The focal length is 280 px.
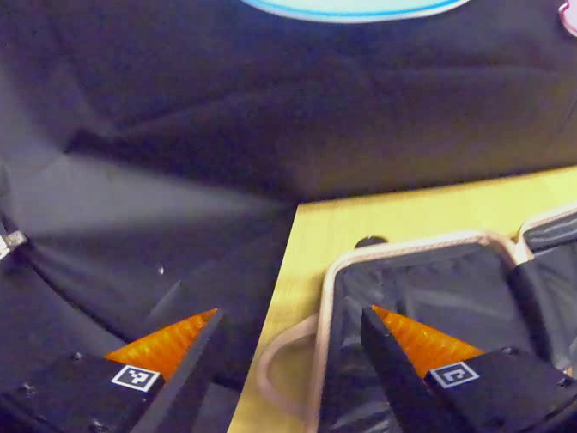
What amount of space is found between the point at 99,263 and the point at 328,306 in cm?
42.8

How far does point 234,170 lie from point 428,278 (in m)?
0.309

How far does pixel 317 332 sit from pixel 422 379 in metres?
0.164

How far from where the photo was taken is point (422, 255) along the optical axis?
0.869ft

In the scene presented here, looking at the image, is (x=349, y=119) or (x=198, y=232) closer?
(x=349, y=119)

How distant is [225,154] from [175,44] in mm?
188

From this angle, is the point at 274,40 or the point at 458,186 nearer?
the point at 274,40

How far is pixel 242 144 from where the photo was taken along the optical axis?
357mm

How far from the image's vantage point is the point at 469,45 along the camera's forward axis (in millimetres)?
186

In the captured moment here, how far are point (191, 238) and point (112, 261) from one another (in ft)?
0.546

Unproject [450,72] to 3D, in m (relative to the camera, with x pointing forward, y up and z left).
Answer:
(0.222, 0.170, -0.173)

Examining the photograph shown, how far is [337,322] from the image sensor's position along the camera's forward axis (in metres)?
0.227

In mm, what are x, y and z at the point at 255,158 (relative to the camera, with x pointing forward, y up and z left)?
(381, 91, 47)

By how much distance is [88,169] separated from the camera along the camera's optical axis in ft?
1.225

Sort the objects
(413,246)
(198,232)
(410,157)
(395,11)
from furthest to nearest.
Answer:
1. (198,232)
2. (410,157)
3. (413,246)
4. (395,11)

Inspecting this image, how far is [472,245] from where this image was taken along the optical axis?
25.0 cm

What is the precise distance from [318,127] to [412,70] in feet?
0.457

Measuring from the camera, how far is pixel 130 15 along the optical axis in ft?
0.591

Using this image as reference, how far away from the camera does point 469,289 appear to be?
0.219m

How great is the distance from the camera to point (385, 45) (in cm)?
21.0

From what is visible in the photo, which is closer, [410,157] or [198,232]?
[410,157]

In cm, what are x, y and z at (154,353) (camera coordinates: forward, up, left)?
(9.1, -6.4, 5.4)

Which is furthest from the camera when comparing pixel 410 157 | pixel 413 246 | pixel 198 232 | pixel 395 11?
pixel 198 232
